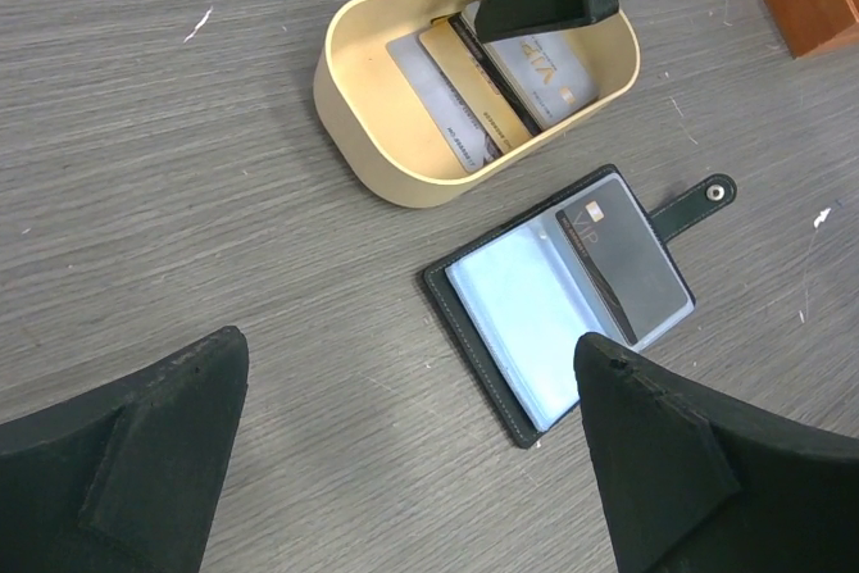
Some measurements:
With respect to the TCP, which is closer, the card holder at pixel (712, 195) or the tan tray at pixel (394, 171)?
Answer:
The tan tray sits closer.
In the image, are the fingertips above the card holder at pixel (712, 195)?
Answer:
No.
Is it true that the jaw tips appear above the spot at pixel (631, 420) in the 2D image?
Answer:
Yes.
